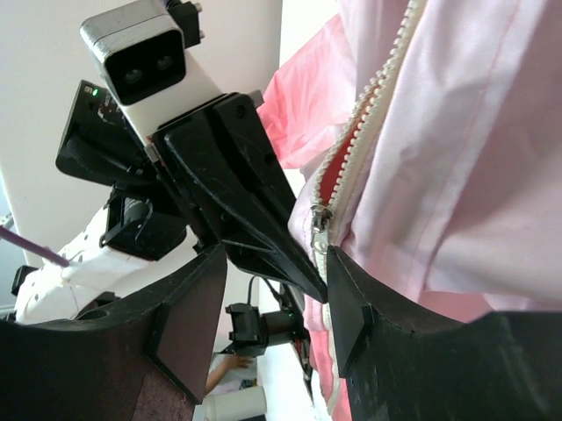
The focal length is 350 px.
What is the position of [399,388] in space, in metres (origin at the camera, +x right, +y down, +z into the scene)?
(0.019, 0.031, 0.059)

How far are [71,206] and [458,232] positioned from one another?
0.783m

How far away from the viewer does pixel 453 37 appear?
0.358ft

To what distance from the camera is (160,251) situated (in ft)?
1.096

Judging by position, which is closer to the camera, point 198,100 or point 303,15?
point 198,100

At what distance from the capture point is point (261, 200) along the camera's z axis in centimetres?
19.8

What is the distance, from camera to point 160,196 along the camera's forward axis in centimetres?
29.3

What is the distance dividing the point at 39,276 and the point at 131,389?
40.3cm

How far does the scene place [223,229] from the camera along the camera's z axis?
0.216 metres

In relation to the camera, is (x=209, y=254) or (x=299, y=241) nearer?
(x=209, y=254)

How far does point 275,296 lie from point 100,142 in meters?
0.581

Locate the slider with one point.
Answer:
[318, 220]

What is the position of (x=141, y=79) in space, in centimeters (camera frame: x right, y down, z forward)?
(-7.9, -6.9, 18.4)

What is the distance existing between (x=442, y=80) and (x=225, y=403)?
3.578 ft

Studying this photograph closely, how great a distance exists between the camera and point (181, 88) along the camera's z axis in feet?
0.657

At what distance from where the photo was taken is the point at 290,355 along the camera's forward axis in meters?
0.745

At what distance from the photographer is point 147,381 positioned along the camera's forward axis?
68 mm

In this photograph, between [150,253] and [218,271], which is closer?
[218,271]
